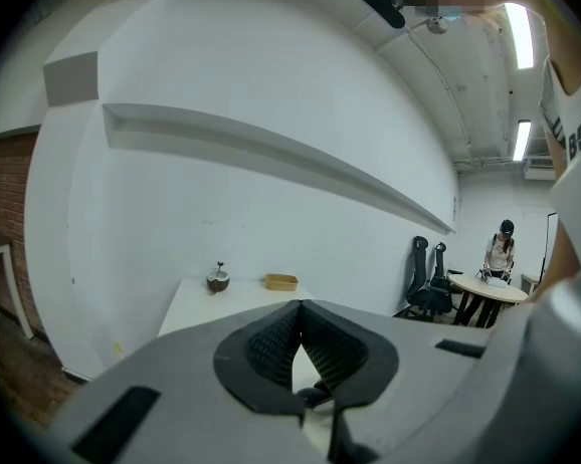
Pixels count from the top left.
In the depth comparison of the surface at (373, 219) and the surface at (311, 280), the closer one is the surface at (311, 280).
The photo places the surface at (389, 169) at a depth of 1.011 m.
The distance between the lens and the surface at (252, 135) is 0.652 m.
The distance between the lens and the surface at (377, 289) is 1.361 m.
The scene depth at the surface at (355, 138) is 0.825 m.
